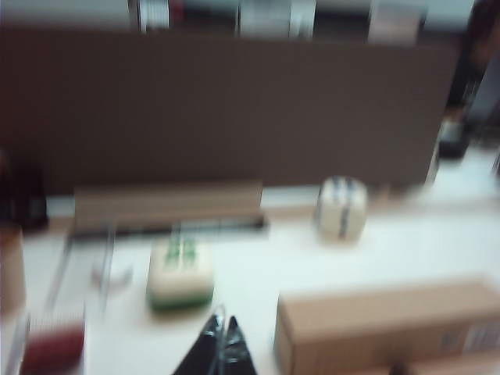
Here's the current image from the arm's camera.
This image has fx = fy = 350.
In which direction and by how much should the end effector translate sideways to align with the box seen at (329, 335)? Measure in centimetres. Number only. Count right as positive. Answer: 8.4
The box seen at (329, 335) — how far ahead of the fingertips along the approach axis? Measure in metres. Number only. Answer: 0.190
